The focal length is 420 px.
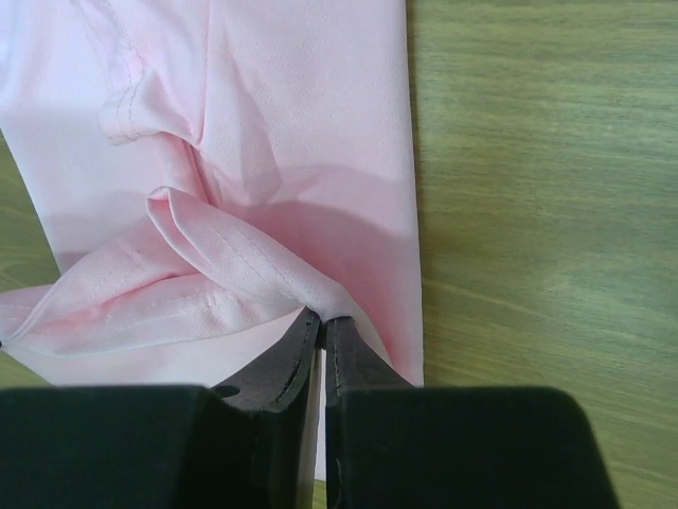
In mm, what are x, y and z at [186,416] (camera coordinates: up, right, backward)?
(-12, -12, -33)

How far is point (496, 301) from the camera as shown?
0.18m

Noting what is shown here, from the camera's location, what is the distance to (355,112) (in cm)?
16.3

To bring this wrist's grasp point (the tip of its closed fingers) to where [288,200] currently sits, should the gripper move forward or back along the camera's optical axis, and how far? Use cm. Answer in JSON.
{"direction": "forward", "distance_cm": 3.9}

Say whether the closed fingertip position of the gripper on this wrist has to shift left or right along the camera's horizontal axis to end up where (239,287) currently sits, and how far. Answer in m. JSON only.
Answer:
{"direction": "left", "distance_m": 0.032}

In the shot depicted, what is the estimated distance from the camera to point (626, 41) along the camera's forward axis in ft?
0.44

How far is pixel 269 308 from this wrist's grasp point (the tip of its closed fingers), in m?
0.02

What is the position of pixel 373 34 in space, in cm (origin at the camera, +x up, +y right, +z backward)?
(8.0, 1.2, -14.9)

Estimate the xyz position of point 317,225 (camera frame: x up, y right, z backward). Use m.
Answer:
(0.014, -0.011, -0.188)

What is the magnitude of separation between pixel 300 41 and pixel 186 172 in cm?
8.1

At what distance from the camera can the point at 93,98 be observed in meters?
0.21

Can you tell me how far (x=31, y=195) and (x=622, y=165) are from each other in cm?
30.0

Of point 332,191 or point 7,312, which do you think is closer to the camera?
point 332,191

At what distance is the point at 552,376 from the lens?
0.595 ft

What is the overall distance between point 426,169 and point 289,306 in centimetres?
7.8

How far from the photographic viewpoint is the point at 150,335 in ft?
0.58

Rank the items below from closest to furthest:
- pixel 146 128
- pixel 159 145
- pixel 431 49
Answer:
pixel 431 49
pixel 146 128
pixel 159 145

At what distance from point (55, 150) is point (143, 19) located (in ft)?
0.33

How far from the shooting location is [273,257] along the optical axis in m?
0.15

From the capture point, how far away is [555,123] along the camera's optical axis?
0.485ft

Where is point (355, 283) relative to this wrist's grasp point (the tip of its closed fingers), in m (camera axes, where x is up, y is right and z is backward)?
(0.007, 0.012, -0.042)

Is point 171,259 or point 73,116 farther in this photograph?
point 73,116

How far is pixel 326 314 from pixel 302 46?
10.3 centimetres

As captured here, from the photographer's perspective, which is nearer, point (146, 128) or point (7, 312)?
point (146, 128)

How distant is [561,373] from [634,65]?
12.1cm

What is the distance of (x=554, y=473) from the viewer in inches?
1.16

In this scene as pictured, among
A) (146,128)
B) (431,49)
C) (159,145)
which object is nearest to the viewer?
(431,49)
